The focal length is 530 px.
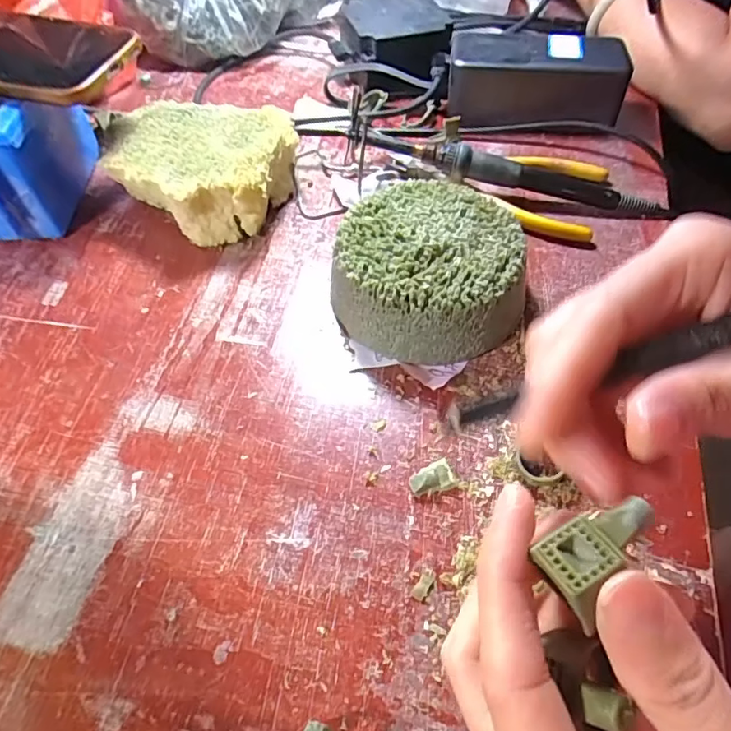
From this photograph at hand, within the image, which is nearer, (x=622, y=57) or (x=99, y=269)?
(x=99, y=269)

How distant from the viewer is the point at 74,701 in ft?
0.655

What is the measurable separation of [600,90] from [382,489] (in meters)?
0.341

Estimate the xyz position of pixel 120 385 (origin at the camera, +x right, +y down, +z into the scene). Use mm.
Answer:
(-129, 11, 289)

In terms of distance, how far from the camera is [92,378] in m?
0.292

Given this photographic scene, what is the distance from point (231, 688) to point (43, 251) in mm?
294

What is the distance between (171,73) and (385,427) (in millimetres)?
403

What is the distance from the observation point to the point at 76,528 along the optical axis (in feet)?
0.793

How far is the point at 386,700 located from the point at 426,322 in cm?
16.5

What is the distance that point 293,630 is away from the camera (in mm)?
210

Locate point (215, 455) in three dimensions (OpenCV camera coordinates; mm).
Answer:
(-72, 44, 260)

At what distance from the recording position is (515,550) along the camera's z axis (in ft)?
0.388

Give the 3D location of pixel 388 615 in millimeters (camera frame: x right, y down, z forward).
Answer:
(10, 102, 210)

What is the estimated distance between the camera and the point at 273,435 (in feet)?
0.871

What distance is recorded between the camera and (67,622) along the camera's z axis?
0.712 ft

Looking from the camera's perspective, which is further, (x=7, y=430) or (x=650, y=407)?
(x=7, y=430)

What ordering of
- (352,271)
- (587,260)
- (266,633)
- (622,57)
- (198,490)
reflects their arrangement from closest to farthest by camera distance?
(266,633), (198,490), (352,271), (587,260), (622,57)

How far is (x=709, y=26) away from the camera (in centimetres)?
39.9

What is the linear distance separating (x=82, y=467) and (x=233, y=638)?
0.113 meters

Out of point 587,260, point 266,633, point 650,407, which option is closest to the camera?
point 650,407

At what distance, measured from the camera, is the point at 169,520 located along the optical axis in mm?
241

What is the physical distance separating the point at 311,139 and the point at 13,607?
0.353m

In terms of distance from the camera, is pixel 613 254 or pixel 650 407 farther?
pixel 613 254
